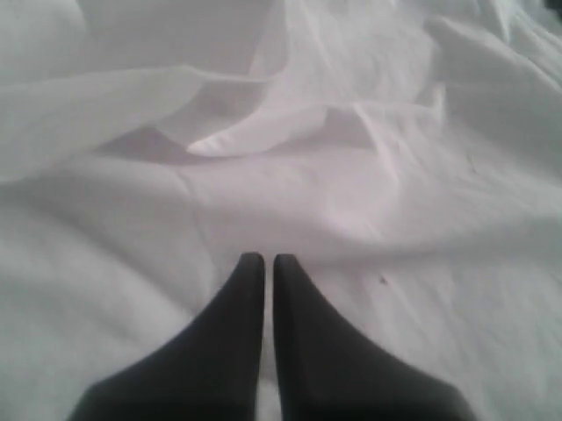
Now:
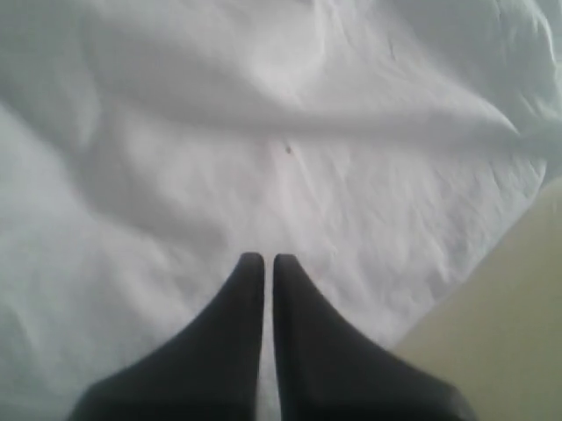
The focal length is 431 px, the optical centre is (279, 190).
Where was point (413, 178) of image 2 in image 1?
[529, 289]
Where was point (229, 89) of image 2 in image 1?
[316, 236]
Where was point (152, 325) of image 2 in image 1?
out of view
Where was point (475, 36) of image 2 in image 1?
[560, 133]
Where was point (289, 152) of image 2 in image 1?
[383, 282]
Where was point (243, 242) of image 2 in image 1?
hidden
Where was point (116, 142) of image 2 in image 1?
hidden
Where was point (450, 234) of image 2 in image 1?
out of view
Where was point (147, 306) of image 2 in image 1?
out of view
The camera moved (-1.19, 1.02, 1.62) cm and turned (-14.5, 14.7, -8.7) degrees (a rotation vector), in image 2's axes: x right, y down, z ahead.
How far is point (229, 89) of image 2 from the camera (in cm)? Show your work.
In image 1: (316, 236)
Lens distortion: small
Without the rotation = (316, 236) rotated by (14.5, -14.7, 8.7) degrees = (205, 123)
Shift in y = 123 - 89 = 34 px
Pixels from centre = 123 - 190 = -67 px
Depth = (focal length * move down - pixels from centre * move ahead) / shift = (431 * 1.02 - (-67) * 1.62) / 34 = (439.62 - (-108.54)) / 34 = 548.16 / 34 = 16.1 cm
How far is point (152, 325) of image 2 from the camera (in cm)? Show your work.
In image 1: out of view, so can't triangulate
Depth: about 14.4 cm
